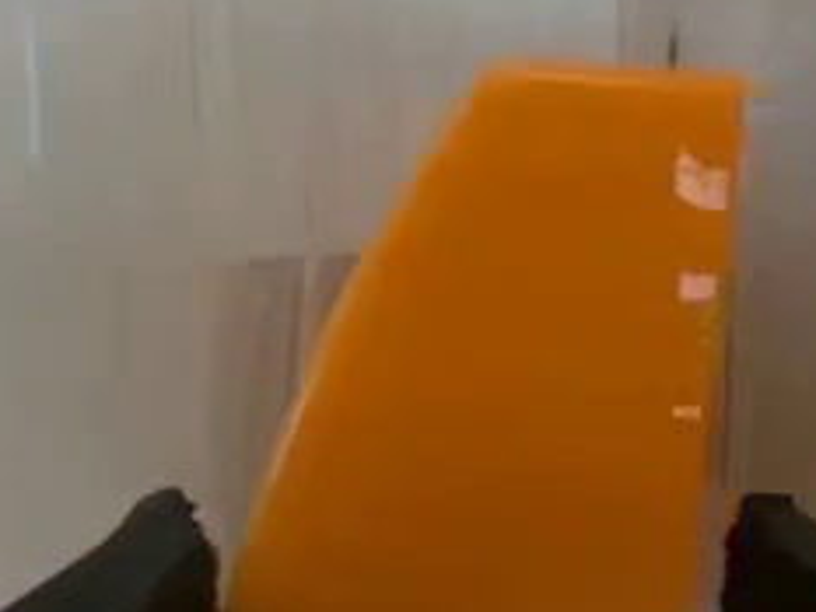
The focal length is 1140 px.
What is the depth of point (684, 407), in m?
0.085
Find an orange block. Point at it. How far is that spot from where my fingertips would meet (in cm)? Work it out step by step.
Where the fingertips would meet: at (475, 544), depth: about 11.0 cm
Orange block: at (506, 372), depth: about 8.5 cm
Forward = object depth - fingertip depth = 8.5 - 11.0 = -2.5 cm
Right of the fingertips: about 0.0 cm
Down from the fingertips: about -1.7 cm
Distance = sqrt(forward^2 + right^2 + down^2) = sqrt((-2.5)^2 + 0.0^2 + (-1.7)^2) = 3.0 cm
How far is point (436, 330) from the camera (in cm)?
8.5
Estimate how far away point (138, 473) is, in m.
0.121
